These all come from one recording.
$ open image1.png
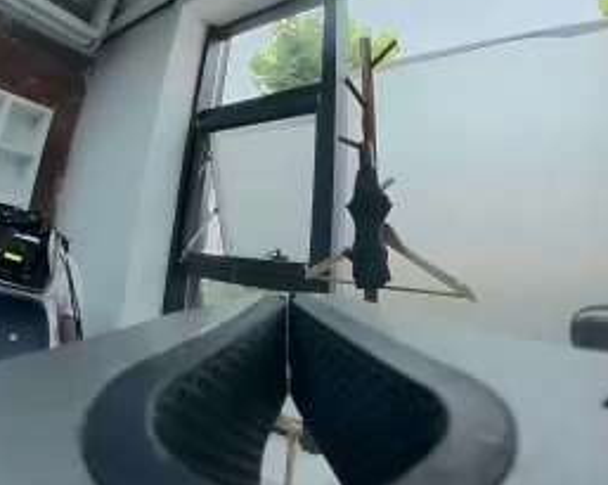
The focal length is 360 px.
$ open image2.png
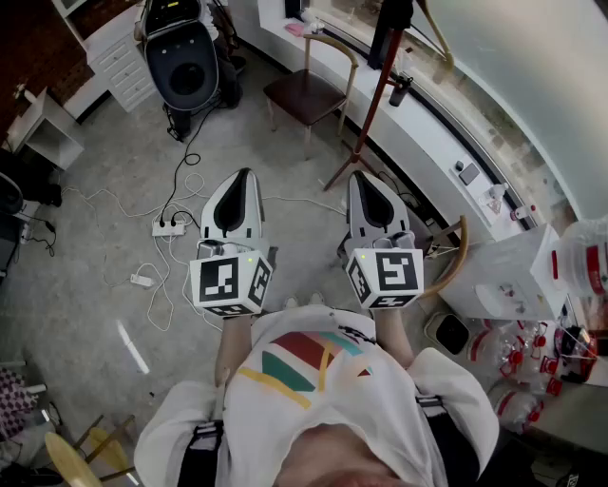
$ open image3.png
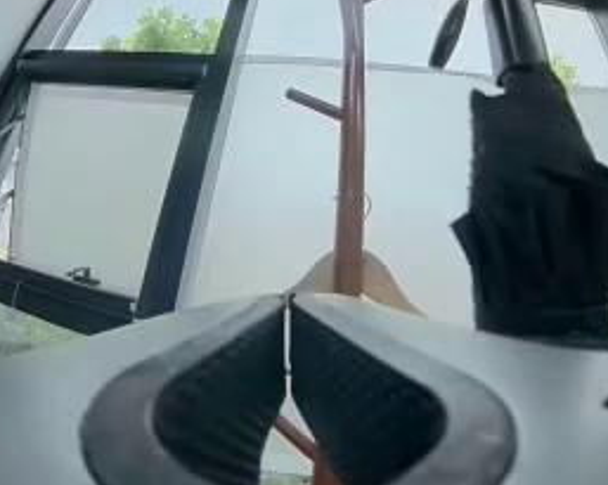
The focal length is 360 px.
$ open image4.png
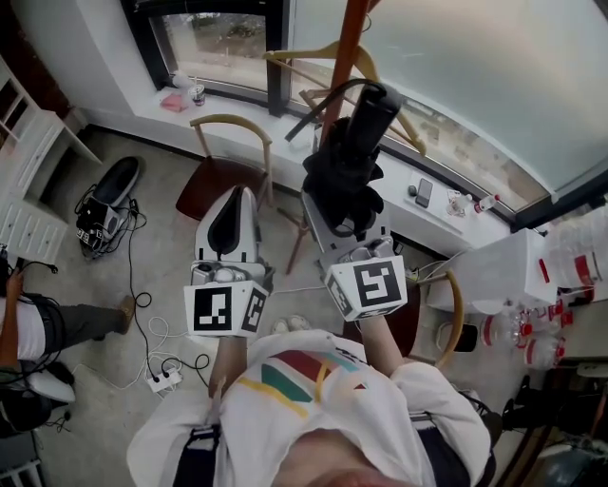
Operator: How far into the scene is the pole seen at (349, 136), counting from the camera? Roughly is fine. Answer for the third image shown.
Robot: about 42 cm
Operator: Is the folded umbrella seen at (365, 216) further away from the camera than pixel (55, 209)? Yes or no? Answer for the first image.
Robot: no
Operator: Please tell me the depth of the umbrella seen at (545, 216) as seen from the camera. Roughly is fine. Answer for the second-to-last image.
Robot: about 14 cm
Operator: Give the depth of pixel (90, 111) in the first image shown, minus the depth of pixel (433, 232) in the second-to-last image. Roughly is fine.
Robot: 113 cm
